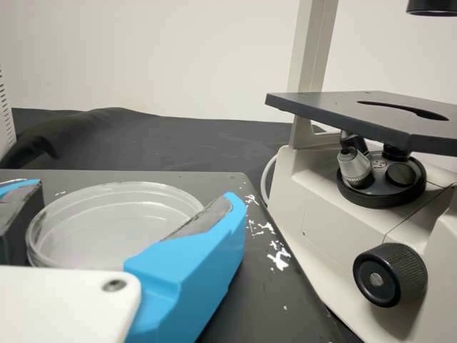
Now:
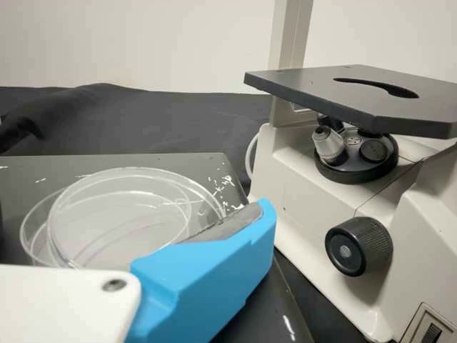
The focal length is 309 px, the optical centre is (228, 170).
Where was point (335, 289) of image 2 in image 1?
[361, 321]
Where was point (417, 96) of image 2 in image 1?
[447, 119]
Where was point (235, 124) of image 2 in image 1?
[248, 149]
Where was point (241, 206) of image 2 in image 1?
[268, 224]
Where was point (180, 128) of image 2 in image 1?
[192, 152]
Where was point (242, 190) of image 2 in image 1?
[266, 210]
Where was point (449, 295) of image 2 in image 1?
out of view
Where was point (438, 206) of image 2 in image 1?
out of view
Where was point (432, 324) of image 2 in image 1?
out of view
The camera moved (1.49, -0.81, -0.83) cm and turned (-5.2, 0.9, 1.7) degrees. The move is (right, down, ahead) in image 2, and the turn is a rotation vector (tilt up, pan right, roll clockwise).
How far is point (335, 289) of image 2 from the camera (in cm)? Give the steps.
In image 1: (361, 321)
Lens distortion: small
With the camera's turn undone = (361, 321) rotated by (5.2, -0.9, -1.7) degrees = (354, 283)
Shift in x = 354 - 335 = 19 px
Pixels from centre = 354 - 228 = 126 px
Depth = (focal length * move right - pixels from centre * move ahead) / shift = (309 * 1.49 - 126 * (-0.83)) / 19 = (460.41 - (-104.58)) / 19 = 564.99 / 19 = 29.7 cm
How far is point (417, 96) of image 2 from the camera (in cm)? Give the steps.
In image 1: (447, 119)
Lens distortion: too large to triangulate
Estimated depth ~ 26.1 cm
